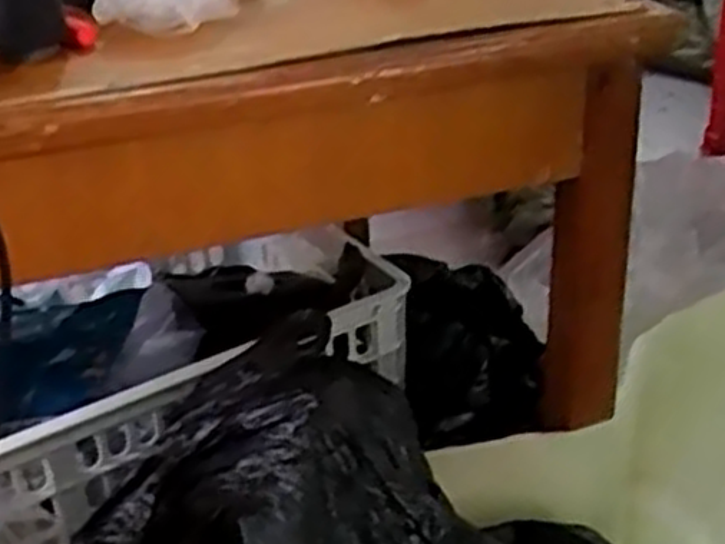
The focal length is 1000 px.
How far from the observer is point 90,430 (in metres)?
0.838

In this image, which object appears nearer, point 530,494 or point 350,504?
point 350,504

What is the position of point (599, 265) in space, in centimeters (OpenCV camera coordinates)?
(18.7, -0.5, 79.8)

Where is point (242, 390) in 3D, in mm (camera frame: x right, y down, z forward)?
(-88, 87, 743)

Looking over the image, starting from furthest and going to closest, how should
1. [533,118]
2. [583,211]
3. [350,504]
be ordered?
[583,211] > [533,118] > [350,504]

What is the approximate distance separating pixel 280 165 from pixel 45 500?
0.394m

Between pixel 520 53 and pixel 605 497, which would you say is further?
pixel 605 497

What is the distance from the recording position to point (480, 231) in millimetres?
1540

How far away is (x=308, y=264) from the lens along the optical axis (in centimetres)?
111.2

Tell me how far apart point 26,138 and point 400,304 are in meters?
0.487

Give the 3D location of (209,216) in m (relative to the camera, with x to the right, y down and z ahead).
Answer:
(-0.093, -0.034, 0.607)

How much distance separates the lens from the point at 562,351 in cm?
81.4

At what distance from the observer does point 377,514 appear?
2.017 feet

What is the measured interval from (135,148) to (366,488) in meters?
0.247

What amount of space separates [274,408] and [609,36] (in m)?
0.332

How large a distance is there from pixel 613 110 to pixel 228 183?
29.0cm

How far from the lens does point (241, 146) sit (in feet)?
1.975

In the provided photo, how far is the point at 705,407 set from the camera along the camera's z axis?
109.8 centimetres

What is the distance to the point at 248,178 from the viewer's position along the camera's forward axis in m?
0.607

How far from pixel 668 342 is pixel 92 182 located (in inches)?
27.89

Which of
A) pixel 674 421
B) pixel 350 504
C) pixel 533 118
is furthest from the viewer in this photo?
pixel 674 421

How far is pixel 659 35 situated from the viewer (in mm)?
681

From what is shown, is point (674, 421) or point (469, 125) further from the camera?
point (674, 421)
